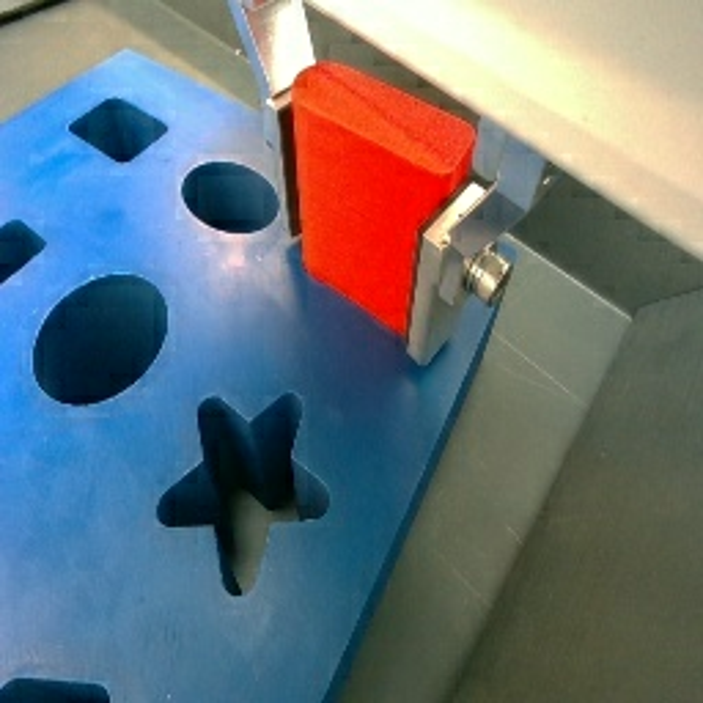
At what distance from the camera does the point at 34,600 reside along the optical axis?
98 millimetres

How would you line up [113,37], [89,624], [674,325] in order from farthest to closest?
[113,37], [674,325], [89,624]

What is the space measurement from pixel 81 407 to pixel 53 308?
1.44 inches

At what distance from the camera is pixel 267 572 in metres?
0.104

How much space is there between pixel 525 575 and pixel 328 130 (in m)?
0.130

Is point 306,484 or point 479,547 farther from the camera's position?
point 479,547

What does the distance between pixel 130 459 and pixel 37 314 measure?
0.196ft

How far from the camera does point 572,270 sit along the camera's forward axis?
23.0cm

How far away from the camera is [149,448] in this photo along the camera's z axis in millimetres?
117

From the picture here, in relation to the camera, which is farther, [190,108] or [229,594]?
[190,108]

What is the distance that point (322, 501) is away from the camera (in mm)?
118

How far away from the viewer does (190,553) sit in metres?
0.105

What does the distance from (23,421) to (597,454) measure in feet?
0.643

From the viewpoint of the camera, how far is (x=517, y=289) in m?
0.226

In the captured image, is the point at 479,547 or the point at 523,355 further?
the point at 523,355

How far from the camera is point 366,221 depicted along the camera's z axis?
0.120 m

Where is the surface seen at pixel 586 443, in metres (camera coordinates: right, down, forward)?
(0.100, 0.028, 0.175)

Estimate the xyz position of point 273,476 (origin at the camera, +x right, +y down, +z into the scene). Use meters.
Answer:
(-0.024, 0.032, 0.148)

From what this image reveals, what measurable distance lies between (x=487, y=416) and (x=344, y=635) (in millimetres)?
115

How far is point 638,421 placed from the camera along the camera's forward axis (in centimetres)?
16.4

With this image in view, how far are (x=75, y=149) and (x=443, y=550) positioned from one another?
0.194m

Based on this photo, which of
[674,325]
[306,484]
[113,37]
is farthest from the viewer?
[113,37]

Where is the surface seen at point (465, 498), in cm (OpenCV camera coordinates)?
(4.9, 4.4, 17.2)
